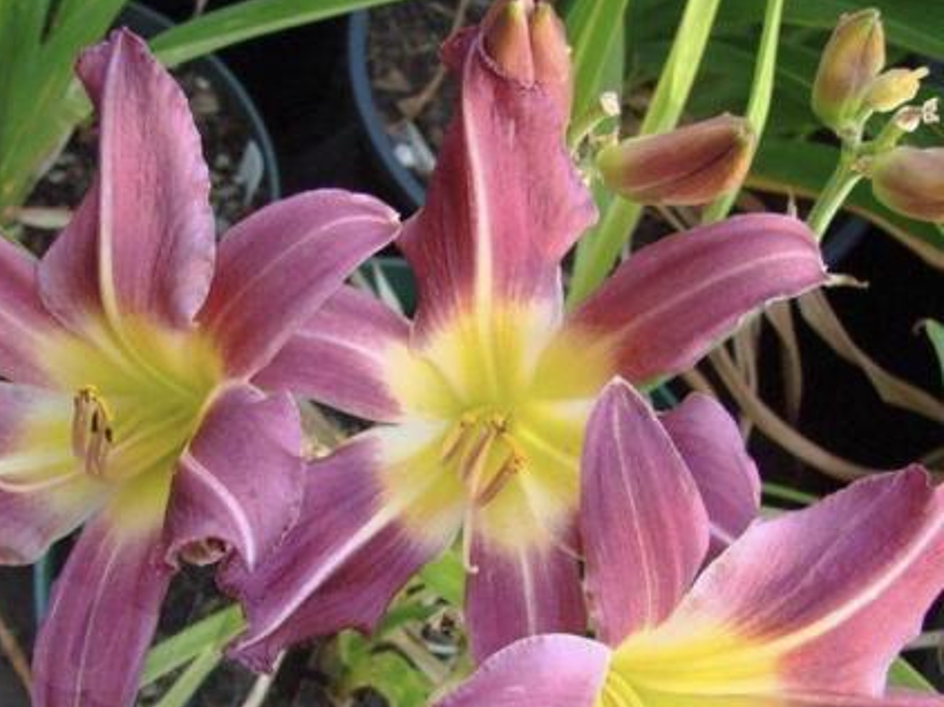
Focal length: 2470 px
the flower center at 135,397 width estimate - 0.04 m
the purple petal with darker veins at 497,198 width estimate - 0.04 m
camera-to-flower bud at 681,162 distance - 0.58 m
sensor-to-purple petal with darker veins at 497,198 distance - 0.54 m
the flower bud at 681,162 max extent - 0.04 m
